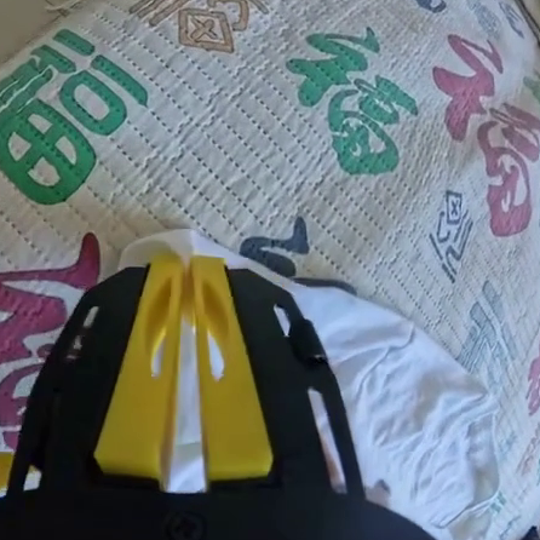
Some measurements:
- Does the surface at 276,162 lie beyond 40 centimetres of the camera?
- no
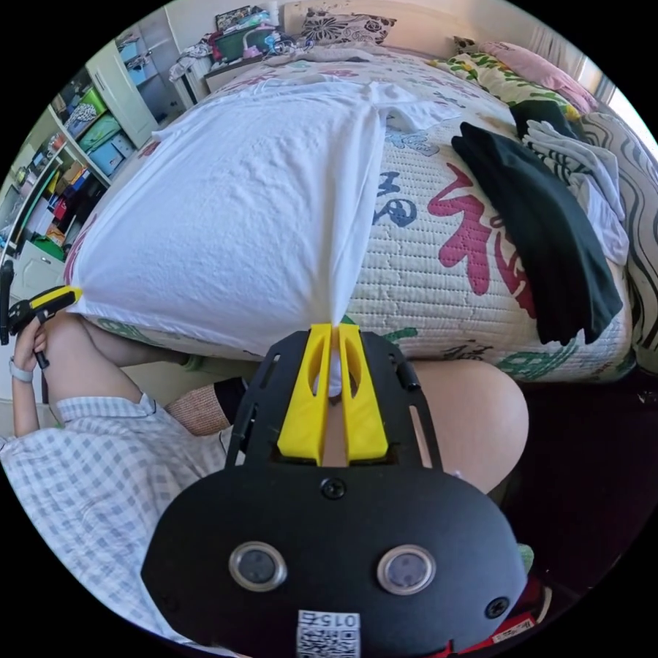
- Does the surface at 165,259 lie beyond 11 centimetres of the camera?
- yes
